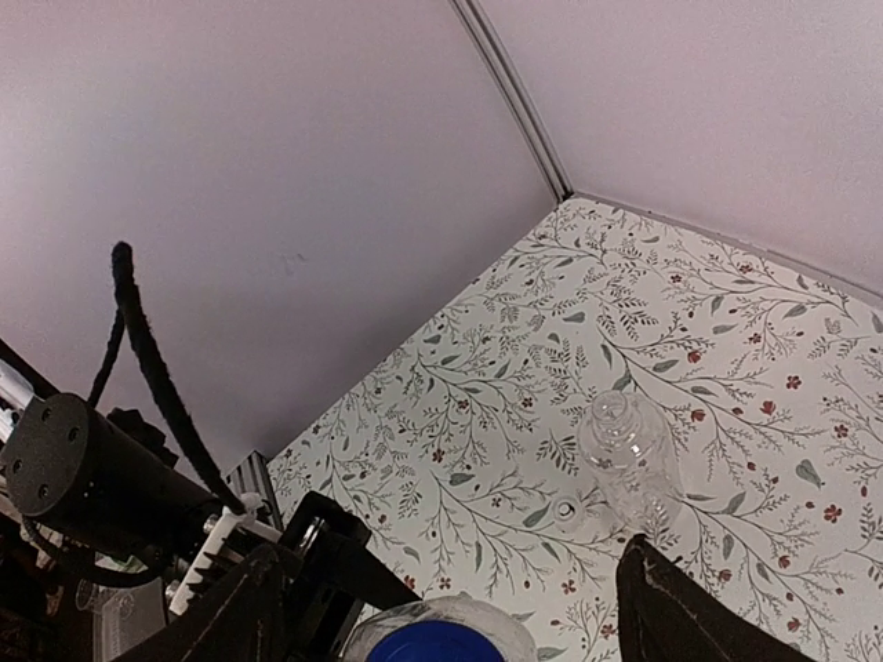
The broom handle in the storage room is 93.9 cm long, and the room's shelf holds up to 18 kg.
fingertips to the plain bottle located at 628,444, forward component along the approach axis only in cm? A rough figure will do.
18 cm

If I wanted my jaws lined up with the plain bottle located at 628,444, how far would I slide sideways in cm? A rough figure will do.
13 cm right

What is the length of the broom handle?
The broom handle is 93.9 cm long.

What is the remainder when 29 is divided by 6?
5

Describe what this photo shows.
A black gripper reaches in over a white surface printed with leaves, stems and small red flowers. A see-through bottle and a small clear ring-like piece are on the surface, and a clear object with a coloured top is between the gripper's fingers. Plain pale walls stand behind, with a dark cable and black robot parts on the left.

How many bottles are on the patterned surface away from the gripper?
One

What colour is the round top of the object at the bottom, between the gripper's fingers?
Blue

